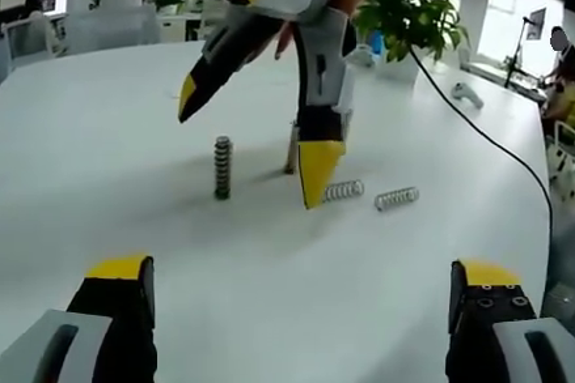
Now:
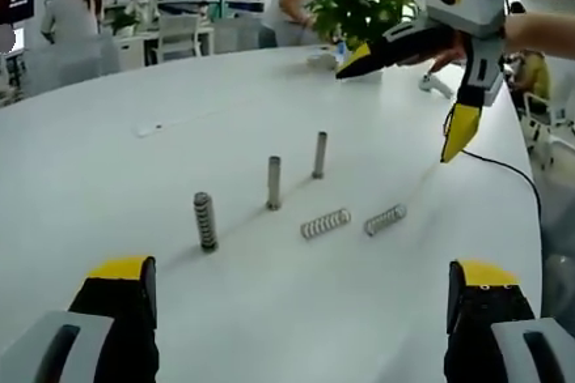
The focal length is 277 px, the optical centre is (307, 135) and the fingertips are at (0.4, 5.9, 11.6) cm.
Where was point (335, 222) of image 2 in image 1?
[348, 192]
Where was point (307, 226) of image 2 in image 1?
[320, 191]
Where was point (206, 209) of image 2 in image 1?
[226, 153]
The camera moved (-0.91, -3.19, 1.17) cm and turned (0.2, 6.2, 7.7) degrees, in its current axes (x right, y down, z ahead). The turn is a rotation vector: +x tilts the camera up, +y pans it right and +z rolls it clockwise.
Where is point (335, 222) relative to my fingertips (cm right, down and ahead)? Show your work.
Match in image 1: (348, 192)
Lens distortion: too large to triangulate
Estimated depth ≈ 26.3 cm
Right of the camera ≈ 2.7 cm
Down from the camera ≈ 8.6 cm
From the fingertips = (right, down, depth) − fingertips = (2.7, 8.6, 26.3) − (0.4, 5.9, 11.6) = (2.3, 2.7, 14.7) cm
Between the fingers? no
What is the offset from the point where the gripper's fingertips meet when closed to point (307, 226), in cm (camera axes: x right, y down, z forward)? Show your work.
Match in image 1: (320, 191)
Lens distortion: too large to triangulate
Estimated depth ≈ 25.1 cm
Right of the camera ≈ 0.0 cm
Down from the camera ≈ 8.6 cm
From the fingertips = (right, down, depth) − fingertips = (0.0, 8.6, 25.1) − (0.4, 5.9, 11.6) = (-0.4, 2.7, 13.5) cm
Between the fingers? no
